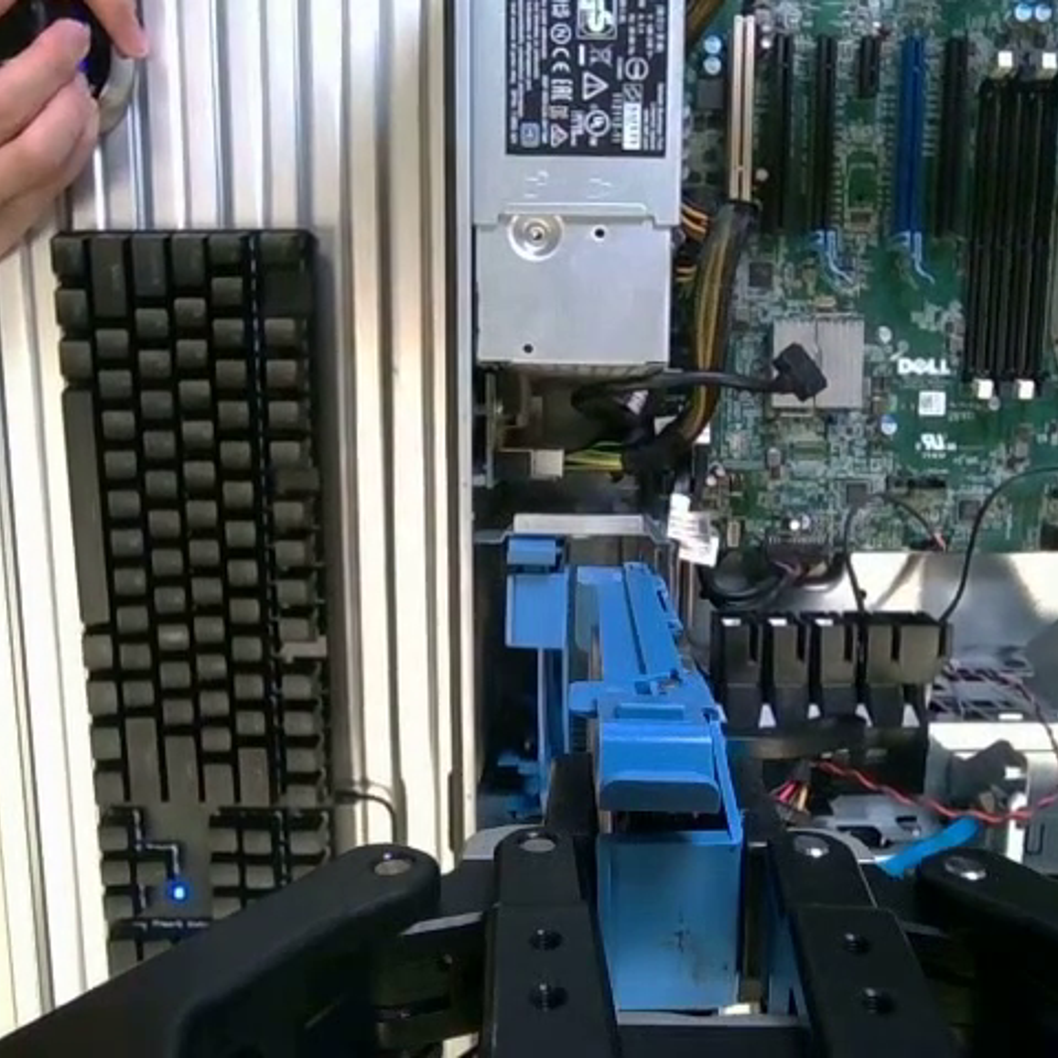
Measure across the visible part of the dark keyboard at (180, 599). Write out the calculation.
True size ≈ 11.9 cm
Endpoints: (82, 603), (322, 595)
Size in pixels = √((322 − 82)² + (603 − 595)²) = 240 px
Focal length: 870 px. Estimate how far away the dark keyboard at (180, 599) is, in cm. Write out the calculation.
Depth = focal length × true size ÷ size in pixels = 870 × 11.9 ÷ 240 = 43.1 cm
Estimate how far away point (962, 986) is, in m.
0.10
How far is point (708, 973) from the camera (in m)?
0.12
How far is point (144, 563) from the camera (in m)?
0.43
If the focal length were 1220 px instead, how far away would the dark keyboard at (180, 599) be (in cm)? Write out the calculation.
Depth = focal length × true size ÷ size in pixels = 1220 × 11.9 ÷ 240 = 60.5 cm
